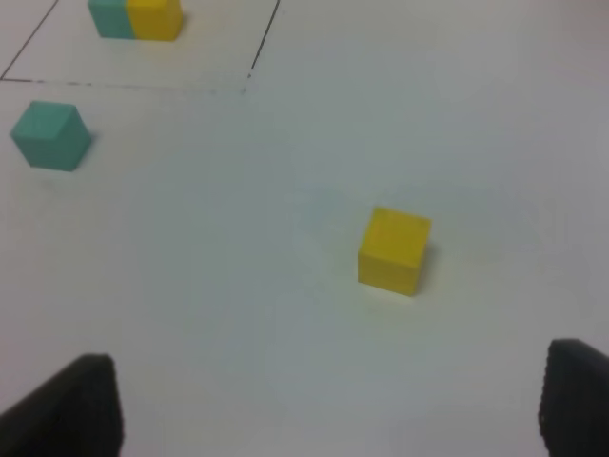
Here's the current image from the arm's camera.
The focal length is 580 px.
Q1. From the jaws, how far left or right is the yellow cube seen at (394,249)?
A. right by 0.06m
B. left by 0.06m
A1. A.

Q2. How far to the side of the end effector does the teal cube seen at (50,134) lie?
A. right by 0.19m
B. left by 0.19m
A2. B.

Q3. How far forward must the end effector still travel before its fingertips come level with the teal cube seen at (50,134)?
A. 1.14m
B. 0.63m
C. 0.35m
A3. C.

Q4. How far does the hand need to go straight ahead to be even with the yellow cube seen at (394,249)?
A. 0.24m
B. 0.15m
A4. A.

